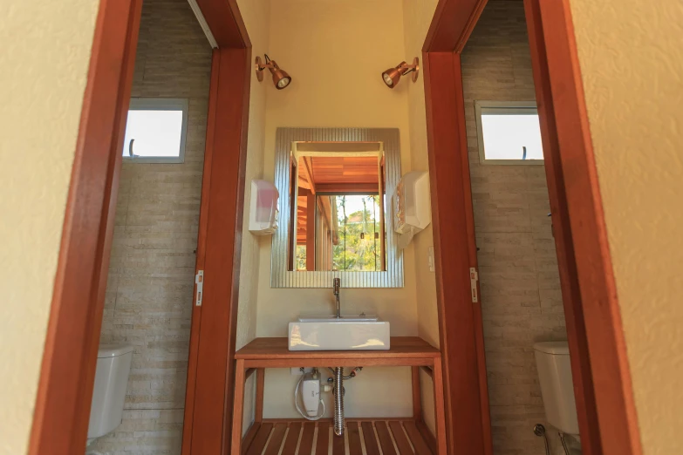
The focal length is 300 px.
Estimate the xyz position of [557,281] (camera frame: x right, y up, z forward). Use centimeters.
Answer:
(127, -32, 179)

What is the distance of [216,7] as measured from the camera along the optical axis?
1373mm

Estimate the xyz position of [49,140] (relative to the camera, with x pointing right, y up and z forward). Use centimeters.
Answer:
(-50, 15, 52)

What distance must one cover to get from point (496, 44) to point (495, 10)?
0.88 ft

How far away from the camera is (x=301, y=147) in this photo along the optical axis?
83.1 inches

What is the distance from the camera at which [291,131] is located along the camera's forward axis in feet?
6.89

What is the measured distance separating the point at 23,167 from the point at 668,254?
1013mm

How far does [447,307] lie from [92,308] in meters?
1.27

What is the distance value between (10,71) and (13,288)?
1.13 ft

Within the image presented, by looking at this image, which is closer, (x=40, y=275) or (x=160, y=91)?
(x=40, y=275)

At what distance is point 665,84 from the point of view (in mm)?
459

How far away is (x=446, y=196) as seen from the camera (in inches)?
57.8

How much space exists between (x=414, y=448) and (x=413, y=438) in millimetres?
99

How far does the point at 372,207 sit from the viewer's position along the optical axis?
2.09 m

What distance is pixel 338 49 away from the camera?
2.23 metres

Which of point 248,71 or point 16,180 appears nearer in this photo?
point 16,180

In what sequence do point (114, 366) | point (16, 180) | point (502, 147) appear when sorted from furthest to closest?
point (502, 147) > point (114, 366) > point (16, 180)

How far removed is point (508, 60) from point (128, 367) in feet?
9.87

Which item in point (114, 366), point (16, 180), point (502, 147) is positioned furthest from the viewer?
point (502, 147)

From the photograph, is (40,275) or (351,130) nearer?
(40,275)

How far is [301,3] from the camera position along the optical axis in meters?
2.26

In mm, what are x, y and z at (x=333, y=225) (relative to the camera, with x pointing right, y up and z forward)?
(-54, 15, 2092)

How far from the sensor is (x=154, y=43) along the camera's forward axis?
2.10 metres
